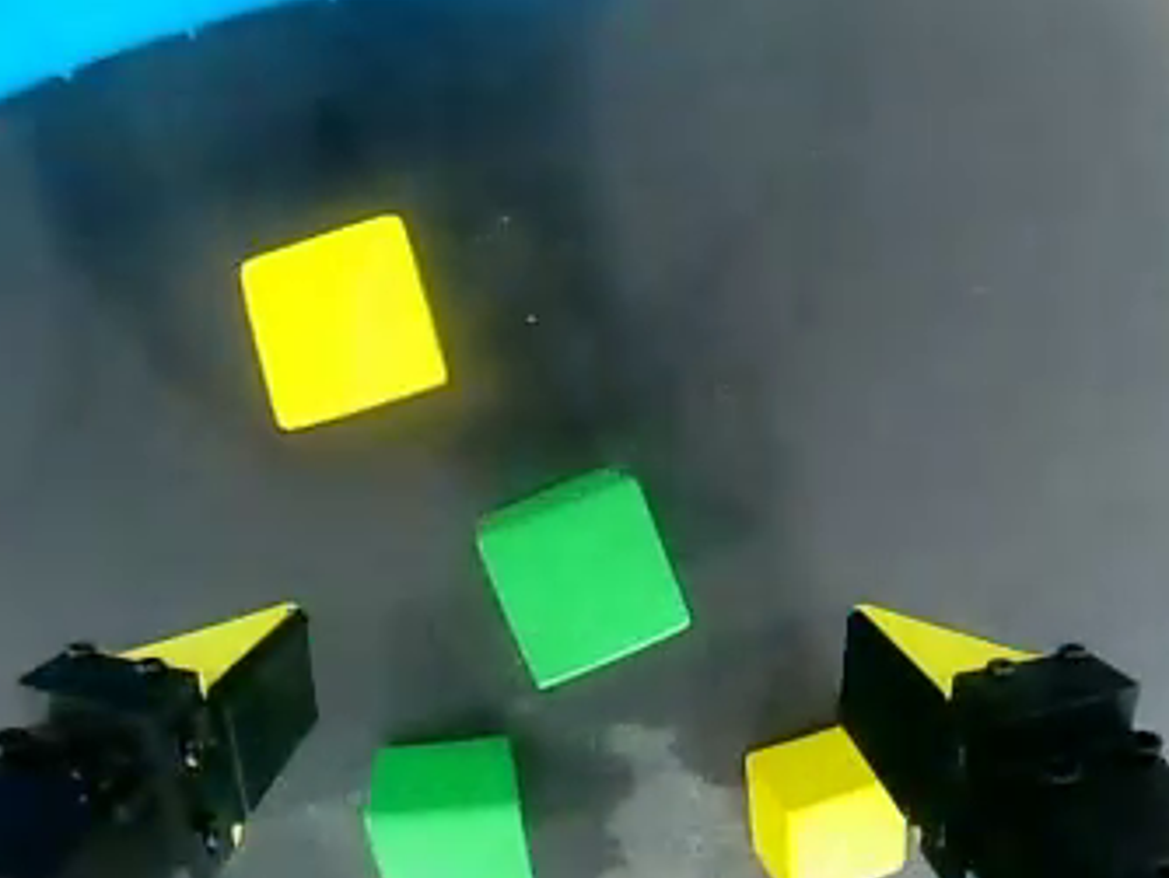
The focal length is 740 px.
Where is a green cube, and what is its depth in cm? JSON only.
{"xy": [575, 557], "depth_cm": 12.2}
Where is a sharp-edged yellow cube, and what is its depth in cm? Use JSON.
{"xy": [827, 820], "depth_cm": 12.7}
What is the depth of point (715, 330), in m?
0.156
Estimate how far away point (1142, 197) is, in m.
0.177
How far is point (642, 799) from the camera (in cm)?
14.9
